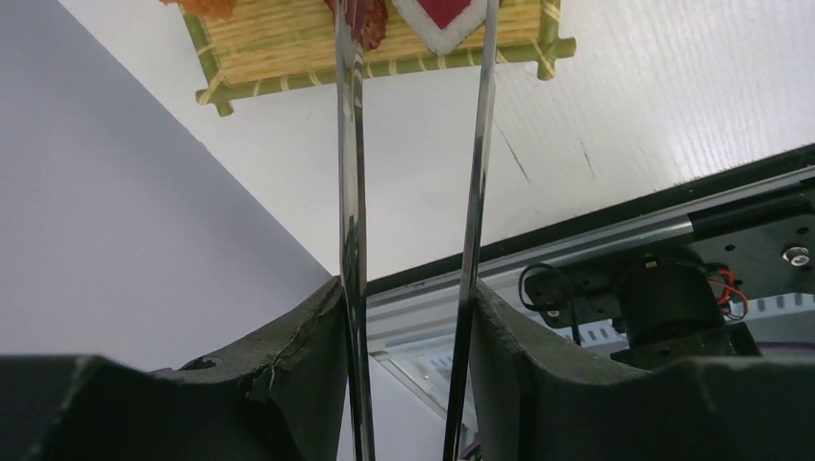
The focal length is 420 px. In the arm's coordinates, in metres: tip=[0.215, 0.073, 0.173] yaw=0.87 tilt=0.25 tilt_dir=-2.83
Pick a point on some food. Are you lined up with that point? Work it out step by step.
Food: at (372, 42)
Where the gripper would land: (463, 101)
Error right in the picture ≈ -0.051 m
Error up in the picture ≈ 0.038 m
Picture right, in the arm's axes = (cos(yaw), sin(yaw)) = (cos(0.87), sin(0.87)) = (0.645, 0.764)
Picture up, in the arm's axes = (-sin(yaw), cos(yaw)) = (-0.764, 0.645)
Move = error right * picture right + error up * picture up = -0.051 * (0.645, 0.764) + 0.038 * (-0.764, 0.645) = (-0.062, -0.014) m
Target = tip + move = (0.215, 0.073) + (-0.062, -0.014) = (0.153, 0.059) m
Length of the move = sqrt((-0.062)^2 + (-0.014)^2) = 0.064 m
Lined up (within 0.02 m)? 0.064 >= 0.02, so no
